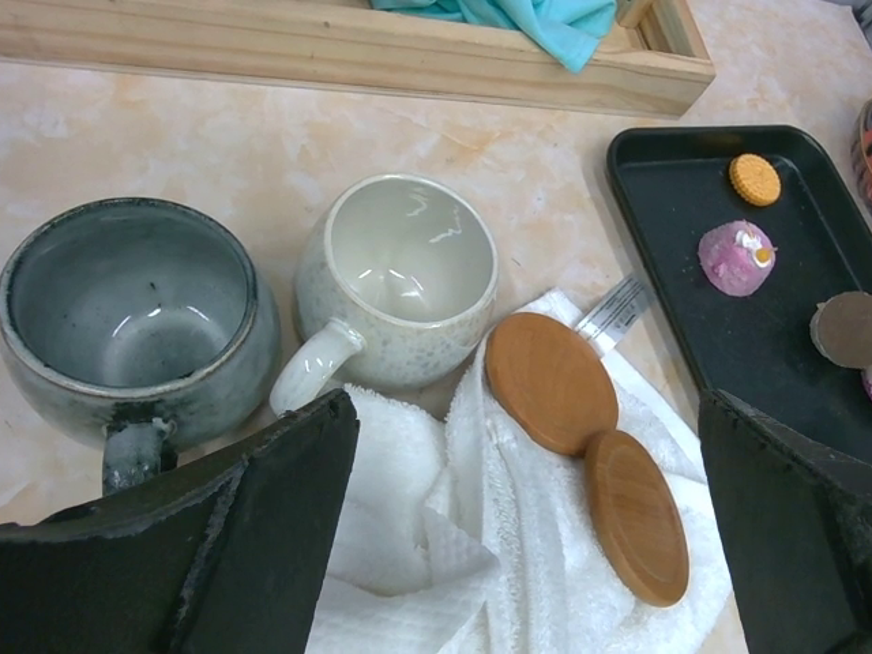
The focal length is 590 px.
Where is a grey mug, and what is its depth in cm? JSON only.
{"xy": [136, 312], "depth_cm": 27.6}
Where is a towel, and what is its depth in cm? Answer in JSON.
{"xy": [570, 33], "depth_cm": 39.8}
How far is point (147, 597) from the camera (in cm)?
6.7
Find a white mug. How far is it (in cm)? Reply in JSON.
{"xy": [398, 266], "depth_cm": 32.7}
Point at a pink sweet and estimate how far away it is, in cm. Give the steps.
Position in the image: (735, 251)
Edge pixels: (711, 230), (762, 281)
Size in pixels = sqrt((762 - 711)**2 + (281 - 230)**2) = 72 px
Real size ~ 5.2 cm
Distance from the camera = focal length * real size / size in pixels = 590 * 5.2 / 72 = 42.6 cm
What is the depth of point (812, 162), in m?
0.526
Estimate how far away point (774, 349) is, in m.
0.438
